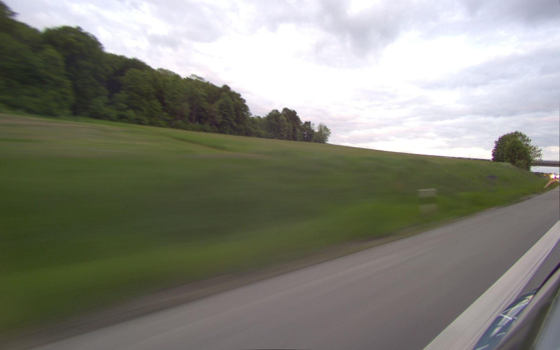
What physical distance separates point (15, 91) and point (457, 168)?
259 ft

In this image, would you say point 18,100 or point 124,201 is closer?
point 124,201

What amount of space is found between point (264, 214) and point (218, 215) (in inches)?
43.8

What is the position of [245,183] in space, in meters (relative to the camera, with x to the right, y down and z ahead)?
(-0.88, 0.33, 8.19)

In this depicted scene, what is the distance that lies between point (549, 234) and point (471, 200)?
605 centimetres

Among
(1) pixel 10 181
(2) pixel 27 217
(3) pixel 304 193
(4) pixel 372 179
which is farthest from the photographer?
(4) pixel 372 179

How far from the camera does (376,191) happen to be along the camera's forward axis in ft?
35.7

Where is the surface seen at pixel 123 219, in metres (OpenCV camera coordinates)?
(-2.86, 0.86, 5.43)

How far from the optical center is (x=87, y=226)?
5.00 metres

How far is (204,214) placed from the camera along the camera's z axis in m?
6.44

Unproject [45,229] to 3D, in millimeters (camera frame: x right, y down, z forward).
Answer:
(-3649, 881, 4580)

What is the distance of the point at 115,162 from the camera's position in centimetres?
774

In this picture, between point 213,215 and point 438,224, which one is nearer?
point 213,215

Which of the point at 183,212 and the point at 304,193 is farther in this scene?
the point at 304,193

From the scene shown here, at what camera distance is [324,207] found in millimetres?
8163

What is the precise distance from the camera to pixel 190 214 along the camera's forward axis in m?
6.02

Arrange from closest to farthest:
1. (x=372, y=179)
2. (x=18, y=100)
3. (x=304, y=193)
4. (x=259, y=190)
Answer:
(x=259, y=190)
(x=304, y=193)
(x=372, y=179)
(x=18, y=100)

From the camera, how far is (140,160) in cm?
787

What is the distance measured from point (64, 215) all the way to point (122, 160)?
10.6ft

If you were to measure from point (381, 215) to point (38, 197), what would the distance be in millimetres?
7781

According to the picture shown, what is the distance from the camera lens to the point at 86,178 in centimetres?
616

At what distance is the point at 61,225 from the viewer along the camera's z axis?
4.77 m

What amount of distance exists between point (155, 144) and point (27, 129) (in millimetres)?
9313
